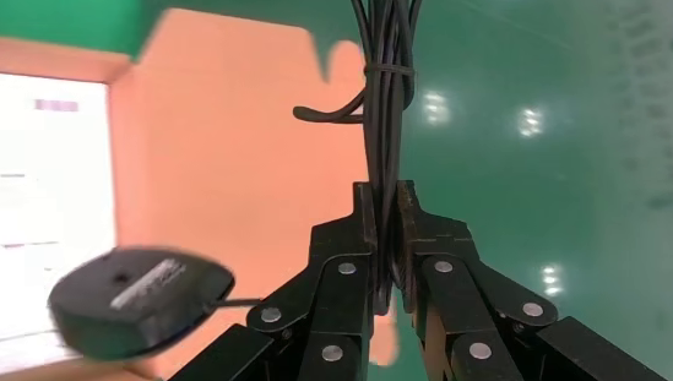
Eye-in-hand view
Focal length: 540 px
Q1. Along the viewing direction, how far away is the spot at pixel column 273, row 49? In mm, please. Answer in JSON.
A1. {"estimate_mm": 540}

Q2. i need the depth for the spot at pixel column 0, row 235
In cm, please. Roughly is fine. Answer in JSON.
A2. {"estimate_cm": 39}

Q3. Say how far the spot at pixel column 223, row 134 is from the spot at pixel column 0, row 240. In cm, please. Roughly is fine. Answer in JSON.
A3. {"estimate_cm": 19}

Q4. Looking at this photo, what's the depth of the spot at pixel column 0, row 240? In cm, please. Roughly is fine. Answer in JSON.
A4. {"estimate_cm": 39}

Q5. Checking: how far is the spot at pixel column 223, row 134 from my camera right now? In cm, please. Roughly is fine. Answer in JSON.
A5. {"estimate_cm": 49}

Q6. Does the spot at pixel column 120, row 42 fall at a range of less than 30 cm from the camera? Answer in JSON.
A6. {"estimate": false}

